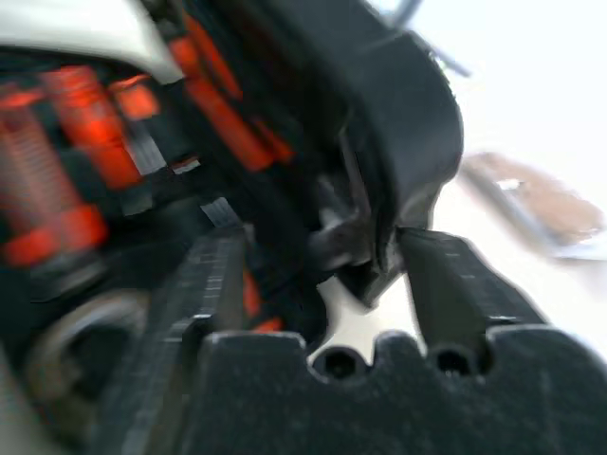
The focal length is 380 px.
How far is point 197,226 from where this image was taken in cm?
18.3

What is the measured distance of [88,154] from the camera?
7.06 inches

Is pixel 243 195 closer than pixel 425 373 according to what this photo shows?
No

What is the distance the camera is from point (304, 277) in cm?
18.4

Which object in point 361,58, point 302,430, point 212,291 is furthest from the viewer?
point 361,58

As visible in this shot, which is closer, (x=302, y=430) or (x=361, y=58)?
(x=302, y=430)

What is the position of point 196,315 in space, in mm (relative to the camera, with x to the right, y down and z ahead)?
(-18, 16, 66)

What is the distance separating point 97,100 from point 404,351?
208 mm

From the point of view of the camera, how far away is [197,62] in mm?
198

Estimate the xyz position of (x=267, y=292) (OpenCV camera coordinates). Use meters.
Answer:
(-0.014, 0.032, 0.175)

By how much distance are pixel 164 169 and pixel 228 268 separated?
138 millimetres

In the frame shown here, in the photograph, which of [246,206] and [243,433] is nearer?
[243,433]

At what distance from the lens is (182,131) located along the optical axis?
8.31 inches

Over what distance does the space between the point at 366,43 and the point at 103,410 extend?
0.357 feet

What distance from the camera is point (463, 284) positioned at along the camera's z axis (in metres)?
0.07

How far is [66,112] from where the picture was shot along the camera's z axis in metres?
0.19

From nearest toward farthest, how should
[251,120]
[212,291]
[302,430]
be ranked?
[302,430] → [212,291] → [251,120]

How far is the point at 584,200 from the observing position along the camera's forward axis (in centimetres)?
34.3

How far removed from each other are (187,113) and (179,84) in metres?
0.02

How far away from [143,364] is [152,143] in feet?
0.53

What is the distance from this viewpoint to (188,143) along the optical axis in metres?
0.21

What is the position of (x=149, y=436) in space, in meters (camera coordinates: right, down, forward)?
(-0.022, 0.031, 0.054)

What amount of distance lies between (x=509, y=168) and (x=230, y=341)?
380 millimetres
